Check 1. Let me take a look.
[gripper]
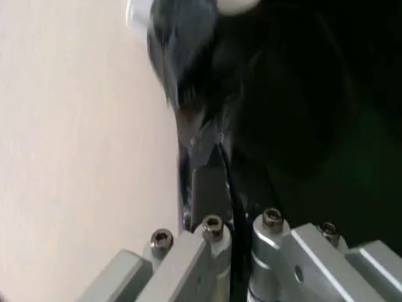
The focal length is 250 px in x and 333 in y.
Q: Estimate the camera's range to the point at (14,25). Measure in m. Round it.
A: Roughly 0.29 m
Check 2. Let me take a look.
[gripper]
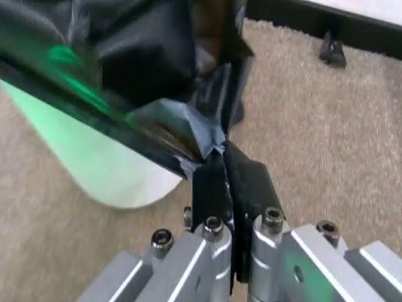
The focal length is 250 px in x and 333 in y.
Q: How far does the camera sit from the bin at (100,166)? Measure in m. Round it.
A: Roughly 0.26 m
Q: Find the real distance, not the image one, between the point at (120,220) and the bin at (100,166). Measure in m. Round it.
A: Roughly 0.10 m
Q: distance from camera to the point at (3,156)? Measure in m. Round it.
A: Roughly 0.37 m
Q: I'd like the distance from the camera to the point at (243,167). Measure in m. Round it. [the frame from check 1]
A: Roughly 0.12 m
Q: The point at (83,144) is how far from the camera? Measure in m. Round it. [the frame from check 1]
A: Roughly 0.31 m
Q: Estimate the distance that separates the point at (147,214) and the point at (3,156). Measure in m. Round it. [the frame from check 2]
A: Roughly 0.23 m
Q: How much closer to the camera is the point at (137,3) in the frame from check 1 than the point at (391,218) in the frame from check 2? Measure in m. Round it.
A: 0.15 m
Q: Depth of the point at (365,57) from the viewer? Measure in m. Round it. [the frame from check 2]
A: Roughly 0.51 m
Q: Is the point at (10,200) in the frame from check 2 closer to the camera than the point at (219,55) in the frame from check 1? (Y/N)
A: N
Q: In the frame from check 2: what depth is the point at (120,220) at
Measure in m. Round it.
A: Roughly 0.34 m
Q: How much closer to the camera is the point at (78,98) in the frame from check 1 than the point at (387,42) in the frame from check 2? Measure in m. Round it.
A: 0.21 m
